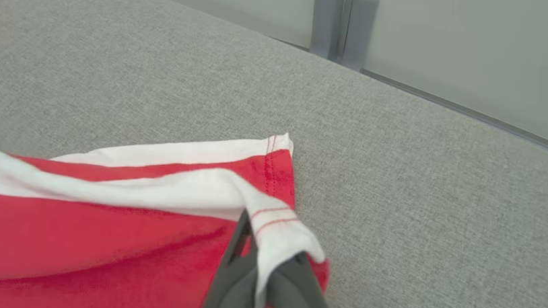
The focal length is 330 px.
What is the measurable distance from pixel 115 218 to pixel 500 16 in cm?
53.6

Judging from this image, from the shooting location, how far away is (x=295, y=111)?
0.270m

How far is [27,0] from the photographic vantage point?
1.233 feet

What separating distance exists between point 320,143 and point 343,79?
0.258 ft

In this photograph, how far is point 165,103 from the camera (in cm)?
27.5

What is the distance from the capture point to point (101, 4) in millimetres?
362

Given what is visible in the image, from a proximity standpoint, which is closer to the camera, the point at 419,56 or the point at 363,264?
the point at 363,264

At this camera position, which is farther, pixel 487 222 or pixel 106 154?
pixel 106 154

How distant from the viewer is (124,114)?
0.269 metres

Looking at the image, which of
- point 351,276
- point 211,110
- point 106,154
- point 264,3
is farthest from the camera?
point 264,3

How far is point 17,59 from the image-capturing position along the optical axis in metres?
0.315

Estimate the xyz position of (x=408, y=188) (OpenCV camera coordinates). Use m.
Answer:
(0.090, 0.024, 0.228)

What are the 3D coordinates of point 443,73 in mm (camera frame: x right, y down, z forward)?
(282, -132, 585)

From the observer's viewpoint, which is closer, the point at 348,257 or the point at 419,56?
the point at 348,257

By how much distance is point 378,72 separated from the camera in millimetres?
651

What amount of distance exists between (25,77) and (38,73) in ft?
0.038

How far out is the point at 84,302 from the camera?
0.167 metres

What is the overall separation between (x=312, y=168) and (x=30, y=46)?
309 millimetres

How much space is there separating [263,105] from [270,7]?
46.7 centimetres

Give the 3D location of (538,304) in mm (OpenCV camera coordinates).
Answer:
(151, 86, 187)

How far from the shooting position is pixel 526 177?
9.32 inches

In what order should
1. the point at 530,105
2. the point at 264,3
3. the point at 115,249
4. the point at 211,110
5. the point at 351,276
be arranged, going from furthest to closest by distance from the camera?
the point at 264,3, the point at 530,105, the point at 211,110, the point at 351,276, the point at 115,249

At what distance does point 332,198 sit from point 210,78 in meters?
0.150
